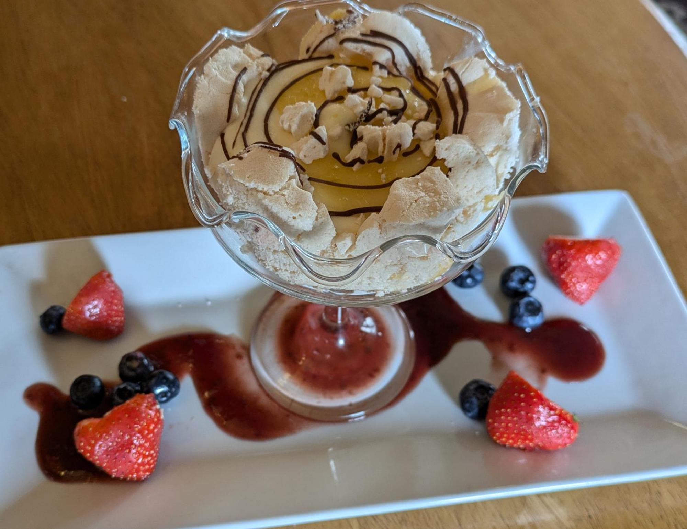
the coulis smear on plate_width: 1.8 inches
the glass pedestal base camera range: 12.2 inches
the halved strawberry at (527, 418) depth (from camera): 10.5 inches
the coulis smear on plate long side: 8.2 inches
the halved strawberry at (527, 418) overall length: 1.2 inches
